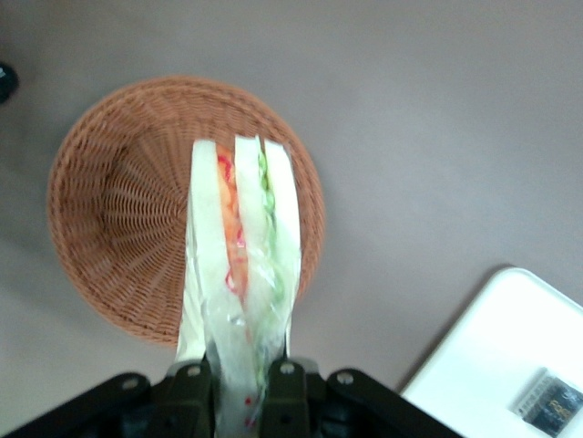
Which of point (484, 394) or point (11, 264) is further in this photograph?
point (484, 394)

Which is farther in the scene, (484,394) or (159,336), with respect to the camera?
(484,394)

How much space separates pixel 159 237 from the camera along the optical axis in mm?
419

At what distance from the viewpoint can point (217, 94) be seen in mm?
350

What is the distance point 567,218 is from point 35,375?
710 mm

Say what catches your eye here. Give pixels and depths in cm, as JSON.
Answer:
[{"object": "basket", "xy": [118, 210], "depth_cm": 41.2}, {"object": "sandwich", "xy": [241, 265], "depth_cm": 13.2}]

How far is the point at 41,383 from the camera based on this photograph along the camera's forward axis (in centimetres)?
46.7

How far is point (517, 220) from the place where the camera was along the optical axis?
431 mm

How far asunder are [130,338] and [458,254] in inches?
17.00

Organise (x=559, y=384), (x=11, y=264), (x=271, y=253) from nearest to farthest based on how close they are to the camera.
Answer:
(x=271, y=253) < (x=11, y=264) < (x=559, y=384)

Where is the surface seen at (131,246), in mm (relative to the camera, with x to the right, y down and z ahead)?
(-194, 27, 420)

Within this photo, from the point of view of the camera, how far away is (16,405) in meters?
0.47

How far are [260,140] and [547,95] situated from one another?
41.1 centimetres

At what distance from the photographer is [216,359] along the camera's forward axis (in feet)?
0.41

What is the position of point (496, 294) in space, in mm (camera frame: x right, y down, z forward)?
(257, 89, 446)

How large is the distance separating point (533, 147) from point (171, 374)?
0.46 metres

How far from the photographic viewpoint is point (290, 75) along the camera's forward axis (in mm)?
398

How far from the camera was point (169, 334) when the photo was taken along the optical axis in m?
0.41
